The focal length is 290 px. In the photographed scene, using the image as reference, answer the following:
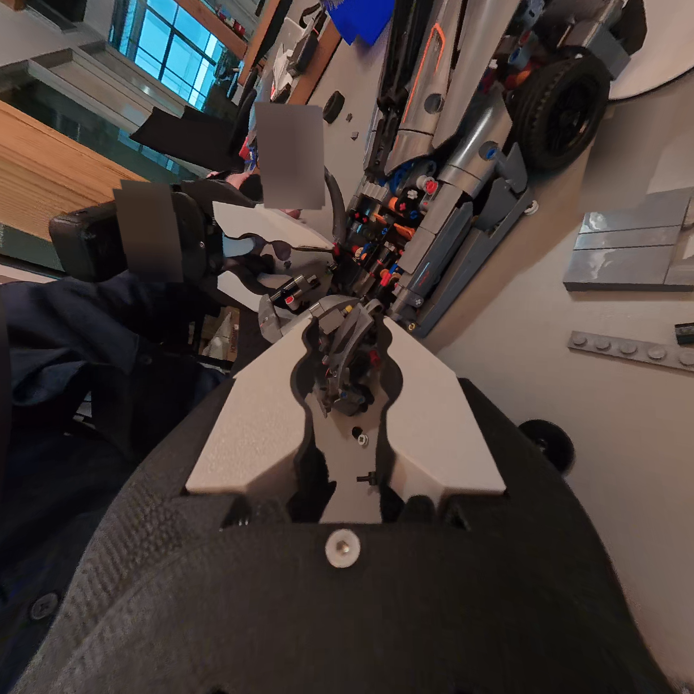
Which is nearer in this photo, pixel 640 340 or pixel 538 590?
pixel 538 590

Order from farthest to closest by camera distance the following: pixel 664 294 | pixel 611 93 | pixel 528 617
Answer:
pixel 611 93, pixel 664 294, pixel 528 617

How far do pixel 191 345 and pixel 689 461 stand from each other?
626 millimetres

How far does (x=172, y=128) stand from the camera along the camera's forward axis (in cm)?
130.6

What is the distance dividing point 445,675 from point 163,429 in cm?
41.2

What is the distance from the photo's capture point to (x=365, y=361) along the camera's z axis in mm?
211

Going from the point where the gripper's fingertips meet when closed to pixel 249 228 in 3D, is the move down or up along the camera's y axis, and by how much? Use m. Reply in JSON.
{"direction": "up", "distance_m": 0.077}

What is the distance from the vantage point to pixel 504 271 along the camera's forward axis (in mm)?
169

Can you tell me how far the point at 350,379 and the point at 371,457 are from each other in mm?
57

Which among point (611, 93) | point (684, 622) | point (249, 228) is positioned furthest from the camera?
point (249, 228)

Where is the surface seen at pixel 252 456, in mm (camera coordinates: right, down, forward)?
(-22, 26, 69)

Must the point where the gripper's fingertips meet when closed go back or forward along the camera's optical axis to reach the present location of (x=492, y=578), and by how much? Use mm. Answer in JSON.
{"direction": "back", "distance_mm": 106}

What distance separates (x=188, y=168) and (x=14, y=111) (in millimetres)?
4511

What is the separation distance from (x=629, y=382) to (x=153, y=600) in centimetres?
16.0

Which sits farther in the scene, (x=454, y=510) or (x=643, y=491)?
(x=643, y=491)

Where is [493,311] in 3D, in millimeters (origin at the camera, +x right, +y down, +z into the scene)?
(85, -21, 168)

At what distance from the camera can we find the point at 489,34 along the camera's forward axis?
0.401 feet

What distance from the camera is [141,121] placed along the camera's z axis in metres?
3.794

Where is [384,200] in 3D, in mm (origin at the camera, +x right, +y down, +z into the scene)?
(23, -90, 179)

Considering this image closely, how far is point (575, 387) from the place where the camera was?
12.8 cm

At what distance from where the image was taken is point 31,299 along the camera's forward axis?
323 millimetres

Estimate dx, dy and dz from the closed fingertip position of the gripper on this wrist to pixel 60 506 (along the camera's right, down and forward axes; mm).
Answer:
(-267, 163, 118)

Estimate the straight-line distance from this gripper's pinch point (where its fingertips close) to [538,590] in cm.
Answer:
12.3

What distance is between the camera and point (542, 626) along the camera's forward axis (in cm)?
4.1

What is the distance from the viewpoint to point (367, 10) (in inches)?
15.89

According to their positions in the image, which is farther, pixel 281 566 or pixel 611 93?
pixel 611 93

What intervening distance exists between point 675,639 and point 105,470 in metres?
0.423
